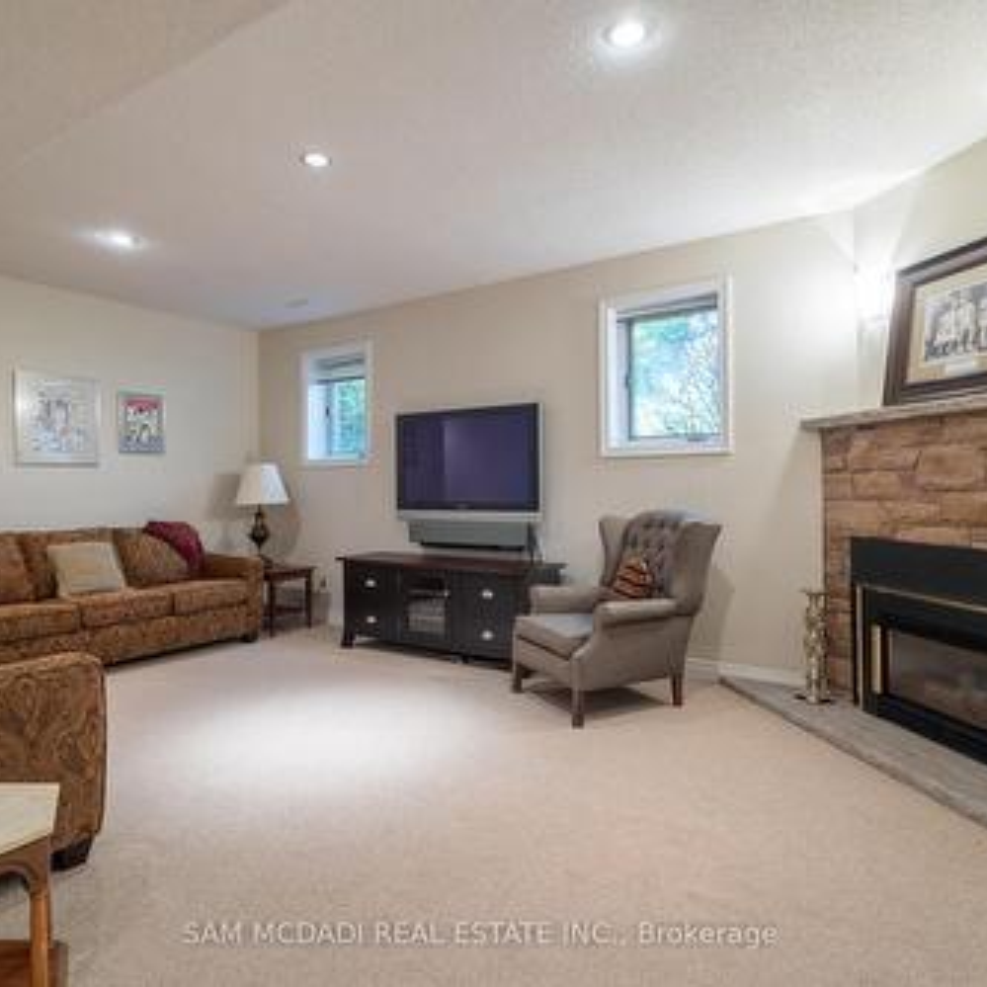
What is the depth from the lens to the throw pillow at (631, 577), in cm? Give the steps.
Edges: (609, 584), (655, 584)
Actual span parallel to the image plane ≈ 25.1 cm
Span in the image = 655 - 609 = 46 px
Focal length ≈ 690 px
Distance = focal length · actual span / span in the image = 690 · 25.1 / 46 = 376.5 cm
